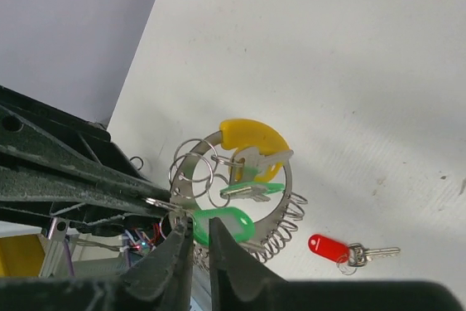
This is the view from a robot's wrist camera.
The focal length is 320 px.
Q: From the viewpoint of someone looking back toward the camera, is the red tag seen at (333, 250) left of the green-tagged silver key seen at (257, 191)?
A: yes
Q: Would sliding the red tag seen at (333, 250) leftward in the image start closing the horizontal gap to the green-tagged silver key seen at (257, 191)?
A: yes
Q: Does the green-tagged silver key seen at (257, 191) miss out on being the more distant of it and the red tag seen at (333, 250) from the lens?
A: yes
